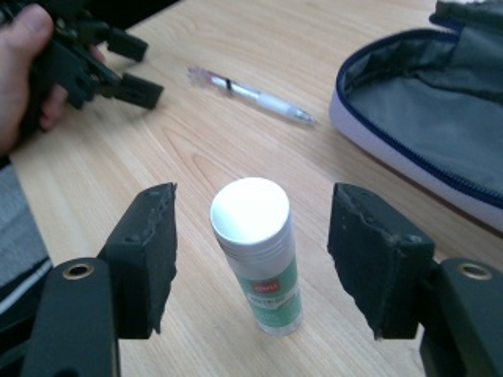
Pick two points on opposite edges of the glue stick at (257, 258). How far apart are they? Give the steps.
Actual size ≈ 2.0 cm
Opposite edges: (229, 265), (295, 249)
Apparent size = √((295 − 229)² + (265 − 249)²) = 68 px
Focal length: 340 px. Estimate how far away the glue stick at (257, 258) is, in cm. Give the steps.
Distance from the camera = focal length × actual size ÷ apparent size = 340 × 2.0 ÷ 68 = 10.0 cm
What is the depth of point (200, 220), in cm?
22.9
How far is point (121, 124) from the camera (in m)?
0.32
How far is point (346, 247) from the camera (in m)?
0.09
